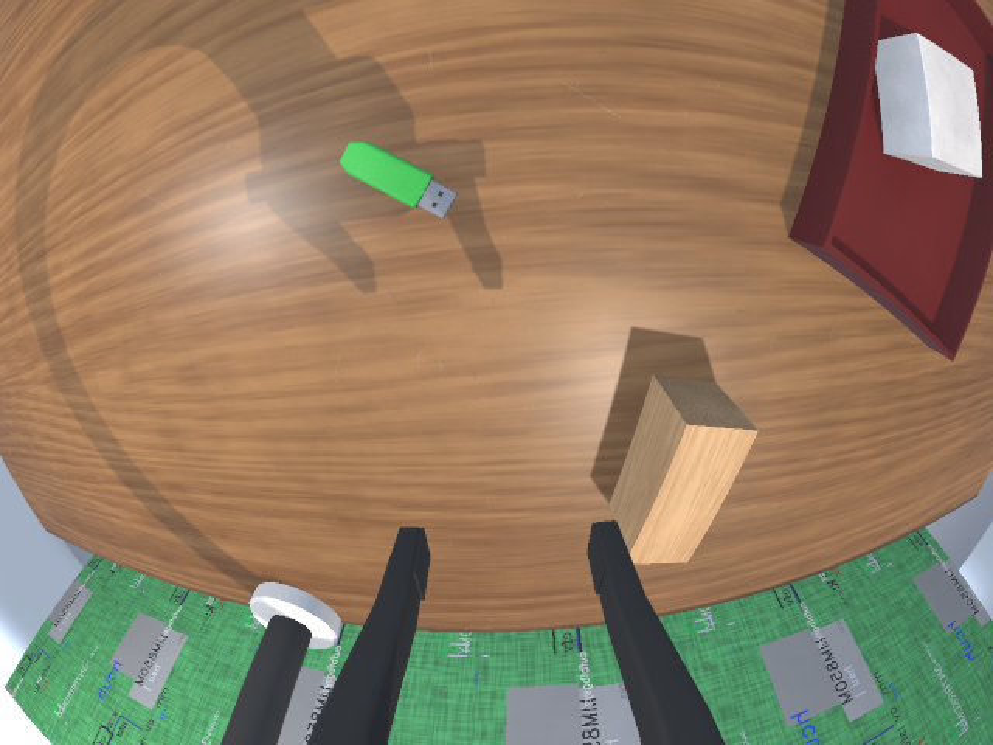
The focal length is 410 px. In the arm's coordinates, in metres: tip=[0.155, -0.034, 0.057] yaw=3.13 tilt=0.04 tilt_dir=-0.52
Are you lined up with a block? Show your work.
Block: at (678, 467)
Going straight down, the gripper lands at: (510, 384)
Error right in the picture ≈ 0.072 m
Error up in the picture ≈ -0.019 m
Picture right, in the arm's axes = (cos(yaw), sin(yaw)) = (cos(3.13), sin(3.13)) = (-1.000, 0.012)
Picture up, in the arm's axes = (-sin(yaw), cos(yaw)) = (-0.012, -1.000)
Move = error right * picture right + error up * picture up = 0.072 * (-1.000, 0.012) + (-0.019) * (-0.012, -1.000) = (-0.072, 0.020) m
Target = tip + move = (0.155, -0.034) + (-0.072, 0.020) = (0.083, -0.014) m
Distance to move = sqrt((-0.072)^2 + 0.020^2) = 0.075 m
Lined up (within 0.02 m)? 0.075 >= 0.02, so no
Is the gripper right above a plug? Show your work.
Plug: at (396, 177)
Going straight down, the gripper lands at: (510, 384)
Error right in the picture ≈ -0.042 m
Error up in the picture ≈ 0.099 m
Picture right, in the arm's axes = (cos(yaw), sin(yaw)) = (cos(3.13), sin(3.13)) = (-1.000, 0.012)
Picture up, in the arm's axes = (-sin(yaw), cos(yaw)) = (-0.012, -1.000)
Move = error right * picture right + error up * picture up = -0.042 * (-1.000, 0.012) + 0.099 * (-0.012, -1.000) = (0.041, -0.100) m
Target = tip + move = (0.155, -0.034) + (0.041, -0.100) = (0.196, -0.134) m
Distance to move = sqrt(0.041^2 + (-0.100)^2) = 0.108 m
Lined up (within 0.02 m)? 0.108 >= 0.02, so no
